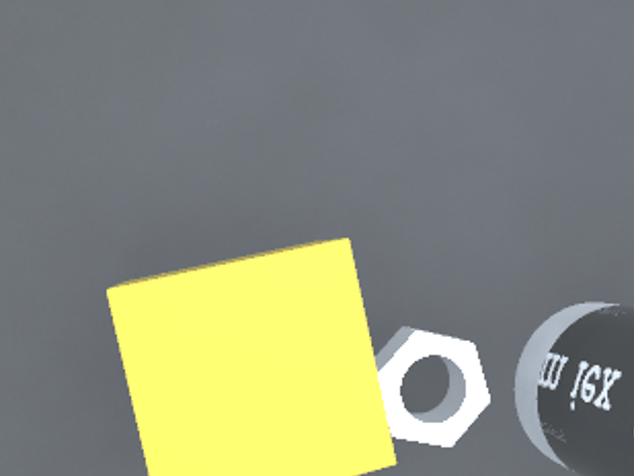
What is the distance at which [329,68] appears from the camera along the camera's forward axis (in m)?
0.212

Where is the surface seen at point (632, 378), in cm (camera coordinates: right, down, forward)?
(6.3, 2.8, 16.3)

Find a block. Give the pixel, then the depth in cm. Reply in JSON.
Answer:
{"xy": [251, 378], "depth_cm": 16.2}

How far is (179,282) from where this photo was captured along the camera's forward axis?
16.1cm

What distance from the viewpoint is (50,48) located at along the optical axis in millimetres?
203

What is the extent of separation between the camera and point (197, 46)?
0.681ft

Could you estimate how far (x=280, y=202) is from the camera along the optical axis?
0.688 ft

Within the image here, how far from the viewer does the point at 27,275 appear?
0.659 feet

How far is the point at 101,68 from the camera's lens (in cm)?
20.4

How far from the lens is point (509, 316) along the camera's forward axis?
218 millimetres

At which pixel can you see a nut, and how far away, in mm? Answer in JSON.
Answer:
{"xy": [456, 399], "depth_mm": 207}
